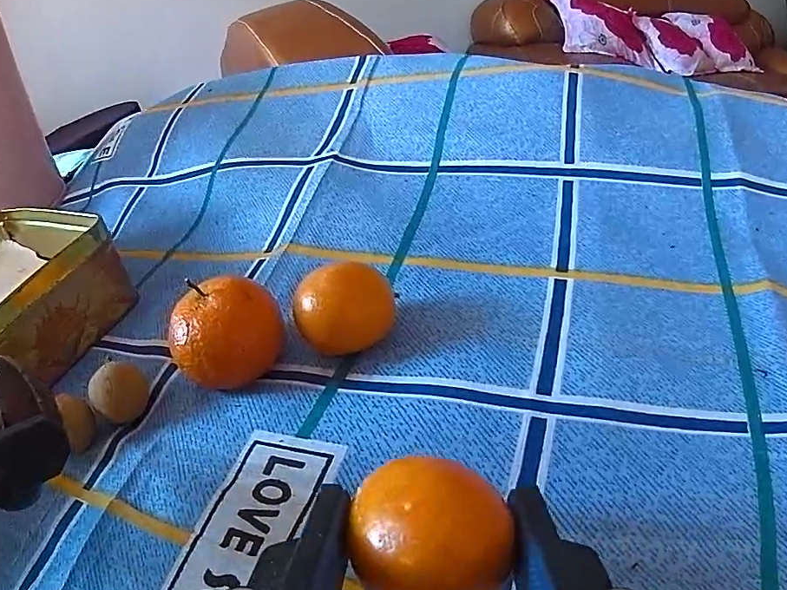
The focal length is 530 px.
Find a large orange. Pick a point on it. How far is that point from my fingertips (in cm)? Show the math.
Where the fingertips would meet: pixel (428, 508), depth ≈ 12.9 cm
Large orange: pixel (429, 534), depth ≈ 9.4 cm
Ahead = object depth − fingertip depth = 9.4 − 12.9 = -3.5 cm
Right of the fingertips ≈ 0.0 cm
Down from the fingertips ≈ -0.5 cm
Total distance = √(ahead² + right² + down²) = √((-3.5)² + 0.0² + (-0.5)²) = 3.5 cm
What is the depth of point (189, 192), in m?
0.335
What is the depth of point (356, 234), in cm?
26.7
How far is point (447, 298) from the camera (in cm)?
23.0
